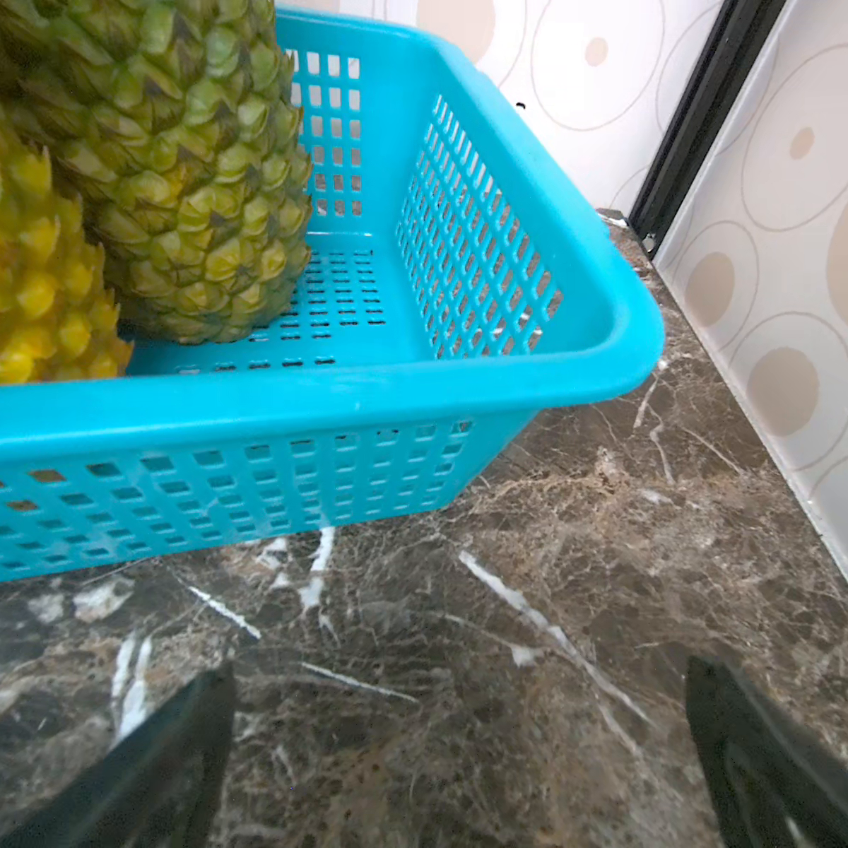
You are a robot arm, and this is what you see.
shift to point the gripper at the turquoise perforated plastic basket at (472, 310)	0.3 centimeters to the right / 3.6 centimeters up
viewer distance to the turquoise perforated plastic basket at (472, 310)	20.6 centimeters
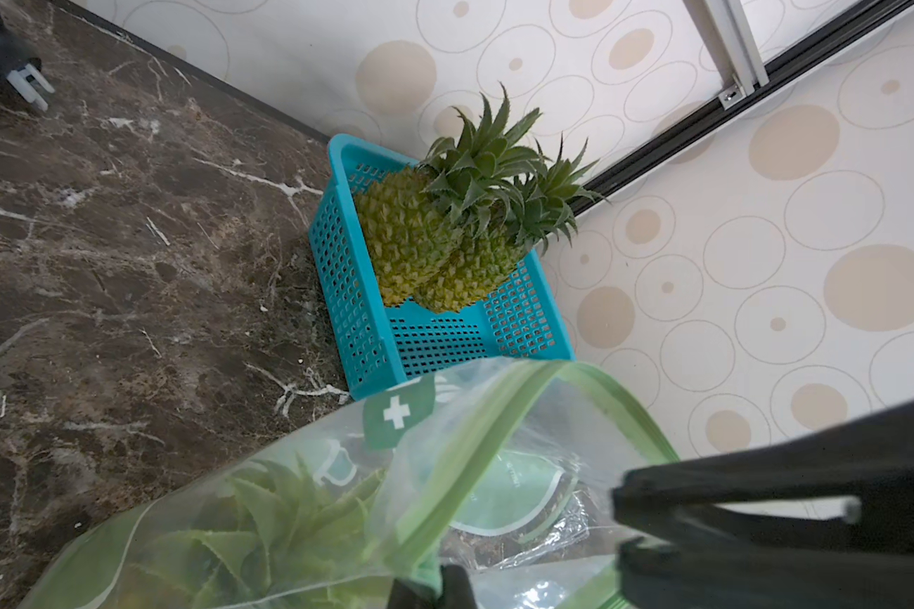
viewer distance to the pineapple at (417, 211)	43.8 centimeters
